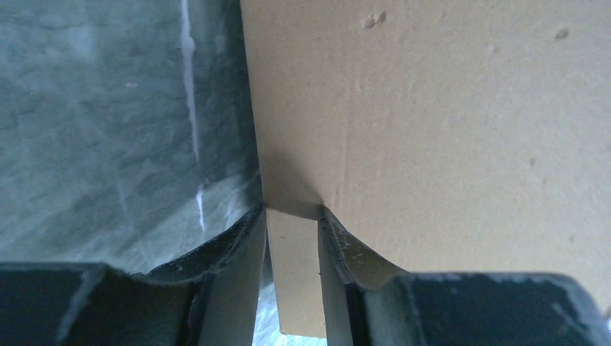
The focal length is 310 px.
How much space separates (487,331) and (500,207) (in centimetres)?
12.9

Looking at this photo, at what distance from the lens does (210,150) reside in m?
0.153

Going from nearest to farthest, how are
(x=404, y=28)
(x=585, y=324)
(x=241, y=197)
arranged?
(x=585, y=324) < (x=404, y=28) < (x=241, y=197)

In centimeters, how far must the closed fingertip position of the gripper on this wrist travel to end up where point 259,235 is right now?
3.2

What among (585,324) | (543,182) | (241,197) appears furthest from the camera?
(241,197)

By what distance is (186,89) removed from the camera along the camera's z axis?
0.132 m

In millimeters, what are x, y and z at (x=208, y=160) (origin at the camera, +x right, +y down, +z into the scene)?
(-48, -7, 154)

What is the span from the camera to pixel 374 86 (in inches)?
4.70

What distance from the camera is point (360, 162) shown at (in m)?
0.136

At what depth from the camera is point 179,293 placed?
0.046 meters

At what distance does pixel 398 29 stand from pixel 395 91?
0.022m

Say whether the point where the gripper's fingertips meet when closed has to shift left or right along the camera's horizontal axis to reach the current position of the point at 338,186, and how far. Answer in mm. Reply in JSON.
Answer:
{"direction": "right", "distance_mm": 22}

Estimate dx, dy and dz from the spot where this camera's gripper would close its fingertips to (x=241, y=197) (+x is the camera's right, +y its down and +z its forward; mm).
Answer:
(-31, -4, 33)

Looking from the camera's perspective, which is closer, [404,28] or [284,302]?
[404,28]

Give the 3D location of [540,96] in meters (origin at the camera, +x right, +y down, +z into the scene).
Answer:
(0.087, -0.029, 0.113)

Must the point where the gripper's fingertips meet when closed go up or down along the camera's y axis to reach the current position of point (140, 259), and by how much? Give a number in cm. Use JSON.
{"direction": "down", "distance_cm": 2.1}

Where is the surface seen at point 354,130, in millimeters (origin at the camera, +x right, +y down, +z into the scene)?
(21, -18, 129)

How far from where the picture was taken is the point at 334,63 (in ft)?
0.385

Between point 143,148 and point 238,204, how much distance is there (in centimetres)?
6.8

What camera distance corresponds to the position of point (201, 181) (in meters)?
0.155

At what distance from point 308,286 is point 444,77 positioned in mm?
131

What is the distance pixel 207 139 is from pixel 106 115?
0.046 m

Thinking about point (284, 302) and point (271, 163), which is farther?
point (284, 302)

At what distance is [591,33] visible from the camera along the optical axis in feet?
0.333

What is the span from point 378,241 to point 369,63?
0.283 feet

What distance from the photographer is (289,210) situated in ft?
0.502

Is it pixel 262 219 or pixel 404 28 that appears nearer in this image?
pixel 404 28
